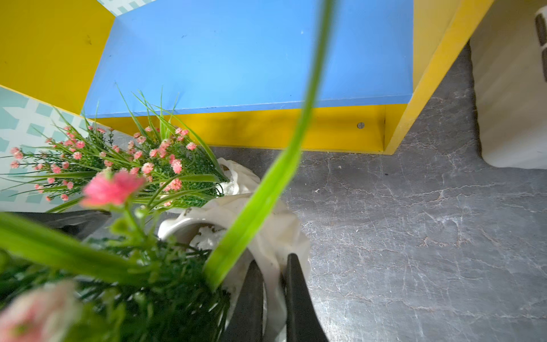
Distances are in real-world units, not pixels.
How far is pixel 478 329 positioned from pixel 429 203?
0.123 meters

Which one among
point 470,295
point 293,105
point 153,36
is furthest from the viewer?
point 153,36

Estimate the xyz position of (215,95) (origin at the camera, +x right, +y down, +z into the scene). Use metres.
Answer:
(-0.062, -0.076, 0.223)

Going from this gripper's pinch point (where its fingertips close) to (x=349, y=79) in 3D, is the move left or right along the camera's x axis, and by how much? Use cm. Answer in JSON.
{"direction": "right", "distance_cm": 6.9}

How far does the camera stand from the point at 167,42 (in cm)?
28.9

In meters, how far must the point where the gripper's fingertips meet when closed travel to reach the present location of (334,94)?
0.142

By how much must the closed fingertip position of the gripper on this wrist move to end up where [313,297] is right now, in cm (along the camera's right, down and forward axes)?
(6.1, 11.7, 16.7)

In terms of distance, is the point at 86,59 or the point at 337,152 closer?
the point at 337,152

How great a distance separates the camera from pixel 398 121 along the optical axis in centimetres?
18.6

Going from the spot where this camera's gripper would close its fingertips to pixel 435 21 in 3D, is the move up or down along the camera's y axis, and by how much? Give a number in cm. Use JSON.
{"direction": "up", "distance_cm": 12.7}

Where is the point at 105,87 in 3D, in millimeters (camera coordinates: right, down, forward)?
(-283, -127, 331)

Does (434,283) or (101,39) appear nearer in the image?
(434,283)

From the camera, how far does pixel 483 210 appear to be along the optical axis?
0.713 feet

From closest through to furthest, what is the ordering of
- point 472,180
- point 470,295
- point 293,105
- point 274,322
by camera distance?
point 274,322 → point 293,105 → point 470,295 → point 472,180

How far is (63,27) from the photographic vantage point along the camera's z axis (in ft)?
1.043

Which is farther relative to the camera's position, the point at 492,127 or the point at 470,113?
the point at 470,113

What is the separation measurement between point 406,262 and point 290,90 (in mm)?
235

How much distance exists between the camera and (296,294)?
0.070m

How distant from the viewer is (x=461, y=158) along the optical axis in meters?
0.235

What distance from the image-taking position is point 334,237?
26.9 cm

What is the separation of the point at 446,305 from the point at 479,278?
0.044m

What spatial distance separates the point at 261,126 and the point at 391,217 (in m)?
0.237

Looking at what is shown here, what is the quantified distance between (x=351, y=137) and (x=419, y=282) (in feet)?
0.603

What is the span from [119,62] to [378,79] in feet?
1.336

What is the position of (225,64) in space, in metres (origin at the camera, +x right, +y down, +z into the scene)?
(-0.052, -0.113, 0.230)

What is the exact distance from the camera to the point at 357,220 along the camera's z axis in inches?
10.35

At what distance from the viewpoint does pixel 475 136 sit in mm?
235
